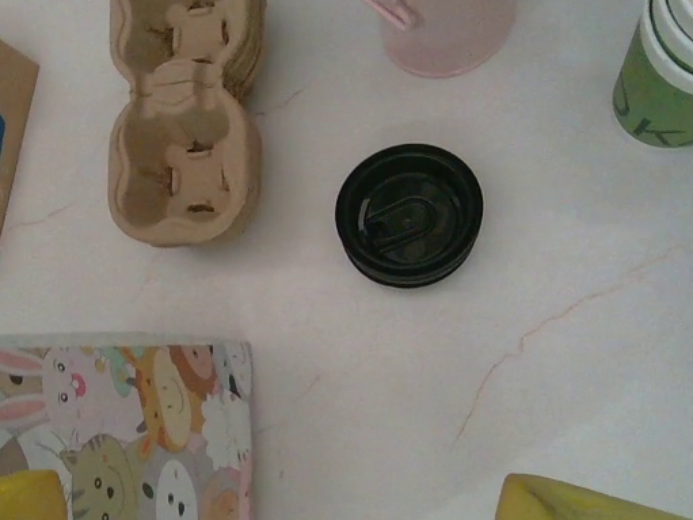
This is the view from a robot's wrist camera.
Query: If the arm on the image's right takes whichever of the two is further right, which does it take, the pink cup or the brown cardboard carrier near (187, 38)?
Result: the pink cup
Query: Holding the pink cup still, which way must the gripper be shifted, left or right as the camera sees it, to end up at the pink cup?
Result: right
